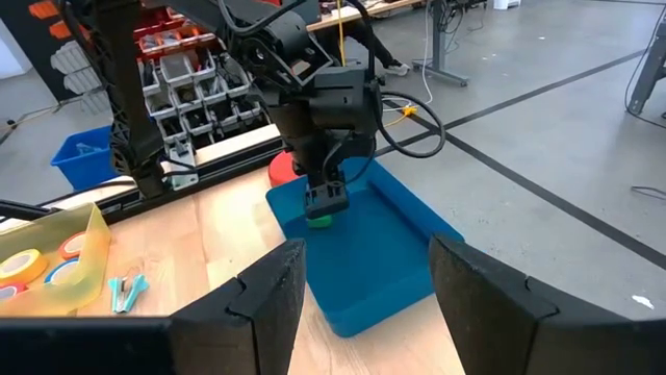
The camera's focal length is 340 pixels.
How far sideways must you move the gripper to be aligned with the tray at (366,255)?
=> 3.6 cm to the right
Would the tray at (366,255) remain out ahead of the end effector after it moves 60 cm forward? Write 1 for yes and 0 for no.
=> 0
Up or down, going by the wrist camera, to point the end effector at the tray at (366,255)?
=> Down
